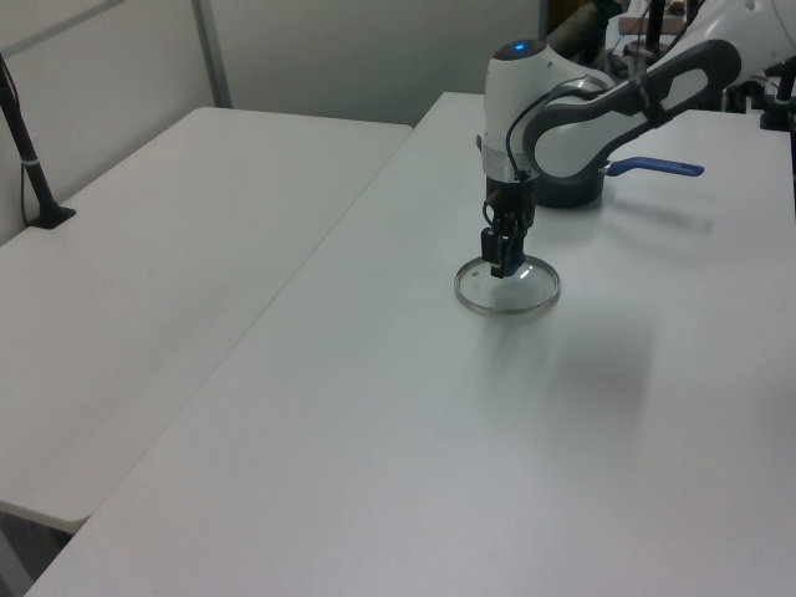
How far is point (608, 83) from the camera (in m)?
0.974
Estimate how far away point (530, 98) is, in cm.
98.1
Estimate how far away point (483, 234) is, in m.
1.105
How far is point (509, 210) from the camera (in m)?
1.098
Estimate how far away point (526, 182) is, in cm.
108.1
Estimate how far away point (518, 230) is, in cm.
119.8
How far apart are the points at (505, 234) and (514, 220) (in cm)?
2.4
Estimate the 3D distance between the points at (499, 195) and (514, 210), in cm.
3.2
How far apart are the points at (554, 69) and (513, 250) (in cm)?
33.6
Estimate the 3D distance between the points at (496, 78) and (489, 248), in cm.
25.1
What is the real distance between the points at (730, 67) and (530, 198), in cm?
33.9
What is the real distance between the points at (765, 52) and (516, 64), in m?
0.284
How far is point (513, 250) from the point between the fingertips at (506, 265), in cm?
3.2
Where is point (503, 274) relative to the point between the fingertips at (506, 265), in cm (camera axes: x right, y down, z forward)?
-1.1, 1.5, -3.4
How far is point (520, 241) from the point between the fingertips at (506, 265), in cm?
4.3
